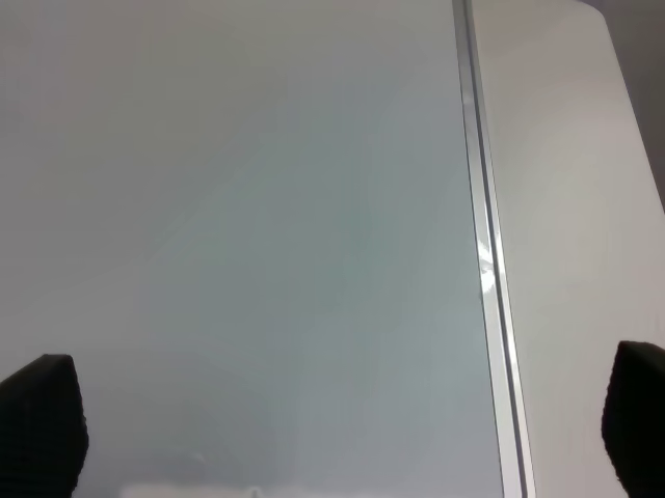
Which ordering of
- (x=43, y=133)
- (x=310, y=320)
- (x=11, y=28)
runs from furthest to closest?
(x=11, y=28), (x=43, y=133), (x=310, y=320)

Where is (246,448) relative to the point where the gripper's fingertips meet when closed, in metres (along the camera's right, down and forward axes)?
(-0.053, 0.084, 0.244)

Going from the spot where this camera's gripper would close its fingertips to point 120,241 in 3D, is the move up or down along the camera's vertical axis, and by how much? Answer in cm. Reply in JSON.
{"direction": "up", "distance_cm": 3.6}

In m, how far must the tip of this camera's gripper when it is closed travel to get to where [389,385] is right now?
0.280

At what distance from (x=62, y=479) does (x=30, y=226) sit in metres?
0.359

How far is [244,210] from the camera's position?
17.74 inches

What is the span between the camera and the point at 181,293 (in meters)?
0.413

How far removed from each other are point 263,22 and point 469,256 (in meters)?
0.282

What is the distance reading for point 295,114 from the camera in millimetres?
503

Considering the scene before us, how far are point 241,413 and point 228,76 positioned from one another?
0.281 m

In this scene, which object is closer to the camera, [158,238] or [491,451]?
[491,451]

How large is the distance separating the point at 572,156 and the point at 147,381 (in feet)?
1.180

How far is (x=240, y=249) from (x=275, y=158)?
0.084 meters

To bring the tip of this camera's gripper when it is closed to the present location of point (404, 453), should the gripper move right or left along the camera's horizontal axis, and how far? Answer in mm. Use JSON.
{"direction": "right", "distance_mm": 38}

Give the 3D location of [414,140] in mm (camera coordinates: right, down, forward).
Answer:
(62, -86, 499)

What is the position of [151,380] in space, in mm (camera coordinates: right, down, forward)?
(-110, 78, 381)

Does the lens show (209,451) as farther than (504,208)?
No

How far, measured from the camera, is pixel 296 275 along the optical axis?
1.404 ft

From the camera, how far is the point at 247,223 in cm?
44.5

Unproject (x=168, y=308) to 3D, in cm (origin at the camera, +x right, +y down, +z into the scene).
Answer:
(-10.6, 3.8, 40.6)

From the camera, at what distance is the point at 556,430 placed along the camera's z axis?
1.272 feet

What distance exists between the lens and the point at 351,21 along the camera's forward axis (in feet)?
1.874

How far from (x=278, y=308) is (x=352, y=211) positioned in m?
0.095

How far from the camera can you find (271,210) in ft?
1.485

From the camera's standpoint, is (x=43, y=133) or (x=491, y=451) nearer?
(x=491, y=451)

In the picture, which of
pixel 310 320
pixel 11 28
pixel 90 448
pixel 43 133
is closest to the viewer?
pixel 90 448

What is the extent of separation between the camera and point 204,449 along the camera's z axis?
36.2cm
